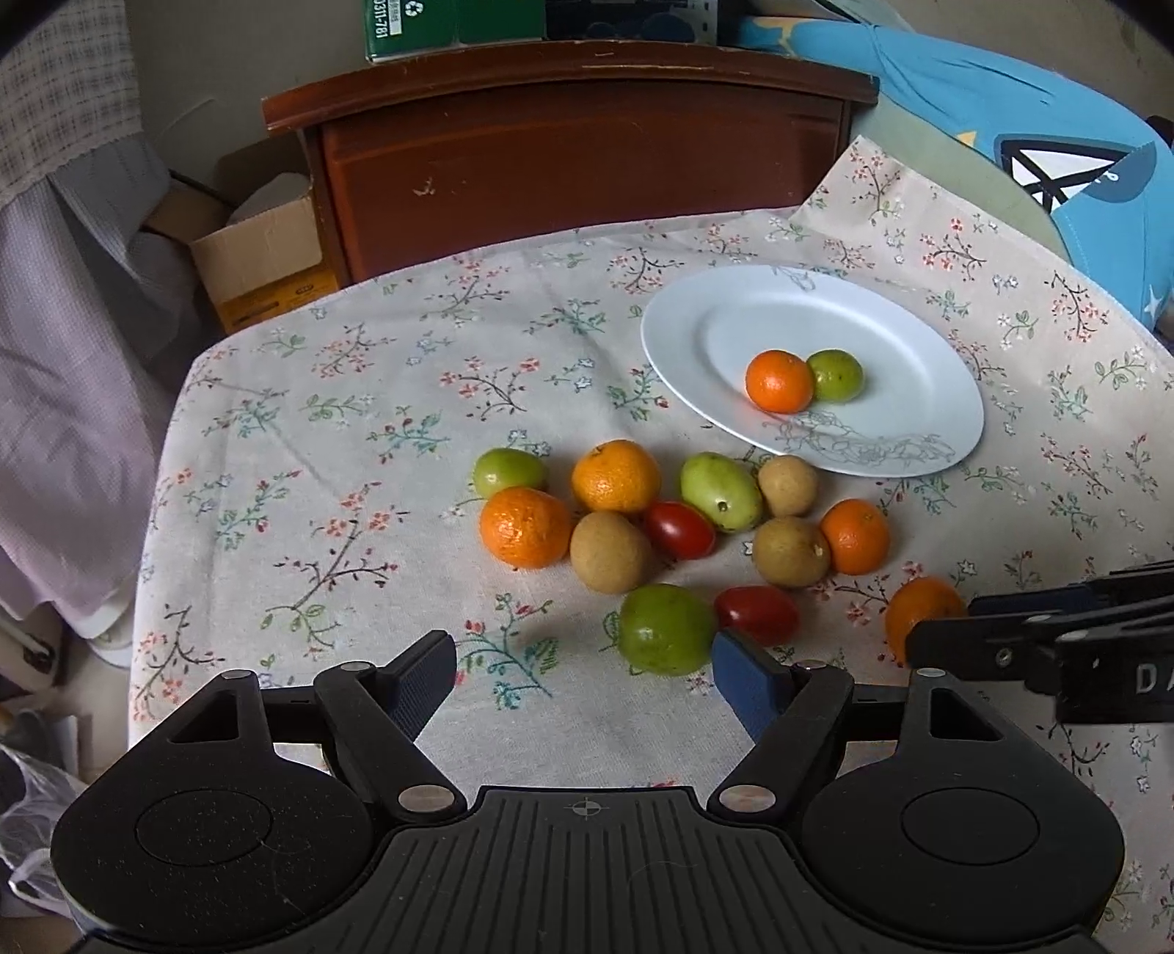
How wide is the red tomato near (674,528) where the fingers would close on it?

0.019 meters.

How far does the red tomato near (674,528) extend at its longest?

0.029 meters.

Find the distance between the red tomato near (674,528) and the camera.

0.200 meters.

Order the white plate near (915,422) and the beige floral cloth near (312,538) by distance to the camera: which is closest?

The beige floral cloth.

